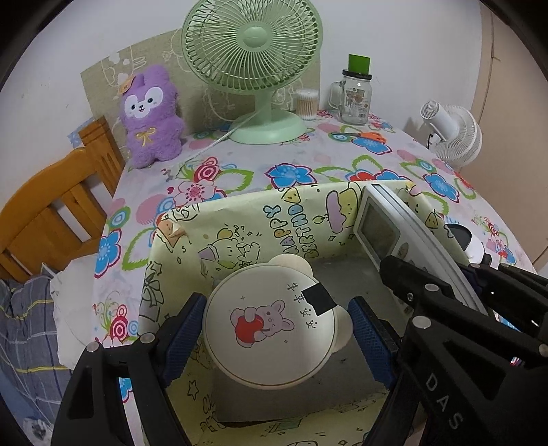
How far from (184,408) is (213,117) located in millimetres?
545

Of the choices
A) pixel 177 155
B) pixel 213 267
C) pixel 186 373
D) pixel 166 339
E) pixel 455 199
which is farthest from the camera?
pixel 177 155

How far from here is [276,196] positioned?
0.133m

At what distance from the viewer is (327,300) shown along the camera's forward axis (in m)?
0.111

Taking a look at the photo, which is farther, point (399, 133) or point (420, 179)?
point (399, 133)

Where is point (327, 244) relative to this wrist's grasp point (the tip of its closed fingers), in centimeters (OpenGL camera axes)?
(4.3, 3.0, -4.0)

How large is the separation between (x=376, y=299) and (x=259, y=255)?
115mm

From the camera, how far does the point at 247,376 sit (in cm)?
8.6

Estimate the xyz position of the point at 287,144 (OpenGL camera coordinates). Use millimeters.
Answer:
(21, 179, -371)

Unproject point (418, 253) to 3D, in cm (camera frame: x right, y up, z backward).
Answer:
(7.5, -0.7, -9.3)

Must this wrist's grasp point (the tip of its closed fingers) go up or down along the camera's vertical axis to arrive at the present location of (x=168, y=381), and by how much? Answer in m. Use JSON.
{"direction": "down", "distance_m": 0.018}

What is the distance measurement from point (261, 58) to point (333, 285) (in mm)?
316

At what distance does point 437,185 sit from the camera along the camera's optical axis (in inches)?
11.51

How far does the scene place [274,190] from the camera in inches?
5.27

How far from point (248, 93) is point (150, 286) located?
1.078 feet

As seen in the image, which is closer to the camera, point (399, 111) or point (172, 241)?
point (172, 241)

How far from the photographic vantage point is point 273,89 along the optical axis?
289 millimetres

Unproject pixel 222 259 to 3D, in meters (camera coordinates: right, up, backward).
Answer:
(-0.043, -0.016, -0.166)

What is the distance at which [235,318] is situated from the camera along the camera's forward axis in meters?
0.104

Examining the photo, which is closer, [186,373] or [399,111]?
[186,373]

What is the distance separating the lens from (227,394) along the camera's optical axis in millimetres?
130

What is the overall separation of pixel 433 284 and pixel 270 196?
106 mm

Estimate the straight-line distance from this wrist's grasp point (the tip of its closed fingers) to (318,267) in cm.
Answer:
7.4

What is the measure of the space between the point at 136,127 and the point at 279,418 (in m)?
0.485

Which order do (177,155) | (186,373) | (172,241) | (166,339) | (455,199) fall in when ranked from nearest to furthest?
1. (166,339)
2. (186,373)
3. (172,241)
4. (455,199)
5. (177,155)

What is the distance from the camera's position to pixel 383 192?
0.128 meters

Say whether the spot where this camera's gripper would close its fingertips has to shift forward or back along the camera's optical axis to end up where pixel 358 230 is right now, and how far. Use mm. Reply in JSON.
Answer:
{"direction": "forward", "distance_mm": 26}
